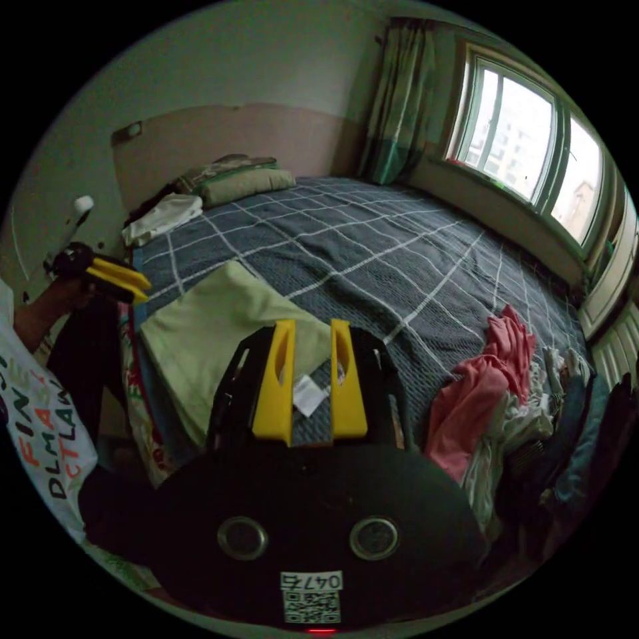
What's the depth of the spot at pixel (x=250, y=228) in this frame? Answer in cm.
67.9cm.
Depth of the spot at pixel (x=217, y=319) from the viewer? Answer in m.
0.366m.
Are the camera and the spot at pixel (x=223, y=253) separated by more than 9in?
Yes.
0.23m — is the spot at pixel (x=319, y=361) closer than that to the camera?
No.
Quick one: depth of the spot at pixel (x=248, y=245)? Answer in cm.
58.8cm.
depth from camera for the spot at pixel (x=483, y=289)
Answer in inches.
25.2in.
